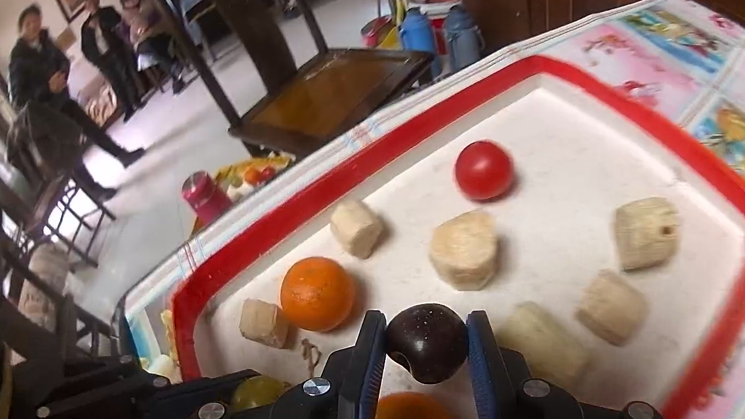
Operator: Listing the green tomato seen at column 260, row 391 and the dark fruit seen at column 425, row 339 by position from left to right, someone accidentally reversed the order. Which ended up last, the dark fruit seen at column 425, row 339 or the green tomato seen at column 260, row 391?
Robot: the green tomato
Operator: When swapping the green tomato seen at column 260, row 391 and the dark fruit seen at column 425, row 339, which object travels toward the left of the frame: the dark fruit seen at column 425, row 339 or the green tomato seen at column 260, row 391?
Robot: the dark fruit
